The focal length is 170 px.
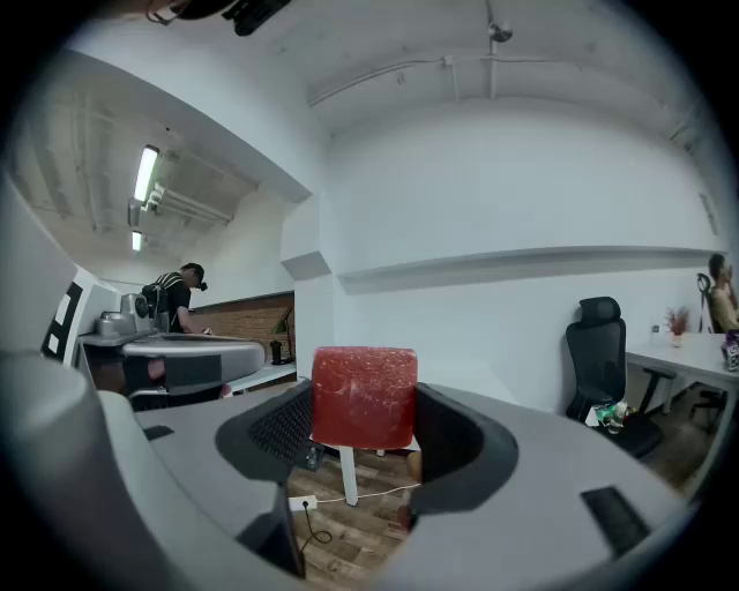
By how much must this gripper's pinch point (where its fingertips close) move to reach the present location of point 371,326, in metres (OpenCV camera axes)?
(0.016, 0.174, 1.179)

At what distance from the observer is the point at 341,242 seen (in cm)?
127.0

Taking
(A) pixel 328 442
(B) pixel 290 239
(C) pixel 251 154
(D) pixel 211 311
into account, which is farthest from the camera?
(D) pixel 211 311

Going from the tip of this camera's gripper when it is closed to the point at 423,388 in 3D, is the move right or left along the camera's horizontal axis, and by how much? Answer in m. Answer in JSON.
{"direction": "right", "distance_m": 0.036}

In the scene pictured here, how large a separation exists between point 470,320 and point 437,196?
83.6cm

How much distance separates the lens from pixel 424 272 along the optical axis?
3.833 ft

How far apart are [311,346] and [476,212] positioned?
1459mm

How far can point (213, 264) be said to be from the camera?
7.398 ft

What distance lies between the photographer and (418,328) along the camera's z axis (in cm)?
114.9

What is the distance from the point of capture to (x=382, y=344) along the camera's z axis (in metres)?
1.237

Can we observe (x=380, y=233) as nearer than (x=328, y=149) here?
Yes

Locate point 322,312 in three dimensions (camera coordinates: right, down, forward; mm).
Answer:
(-344, 121, 1243)

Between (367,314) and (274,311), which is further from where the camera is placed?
(274,311)

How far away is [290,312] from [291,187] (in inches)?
42.08

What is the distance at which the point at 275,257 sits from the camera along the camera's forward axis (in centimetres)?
159.7

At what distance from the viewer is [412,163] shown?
110.5 centimetres

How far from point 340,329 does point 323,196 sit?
3.379 feet

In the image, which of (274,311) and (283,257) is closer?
(283,257)

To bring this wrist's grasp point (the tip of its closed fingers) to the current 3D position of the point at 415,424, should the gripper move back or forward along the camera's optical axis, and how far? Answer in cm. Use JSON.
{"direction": "back", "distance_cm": 2.2}

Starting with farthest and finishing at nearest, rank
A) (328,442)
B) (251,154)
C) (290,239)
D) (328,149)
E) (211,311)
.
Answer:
1. (211,311)
2. (328,149)
3. (290,239)
4. (251,154)
5. (328,442)

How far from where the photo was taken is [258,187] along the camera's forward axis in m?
1.968

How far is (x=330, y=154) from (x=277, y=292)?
1.476 m

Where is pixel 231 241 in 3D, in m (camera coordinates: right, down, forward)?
(-1.977, -0.772, 2.052)

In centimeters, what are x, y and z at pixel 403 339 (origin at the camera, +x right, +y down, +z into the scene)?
(23.4, 30.8, 118.1)

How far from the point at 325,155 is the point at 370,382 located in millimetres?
1954

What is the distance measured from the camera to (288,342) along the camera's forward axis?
1.546 meters

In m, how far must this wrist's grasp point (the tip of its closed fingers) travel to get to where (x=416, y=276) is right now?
1.147
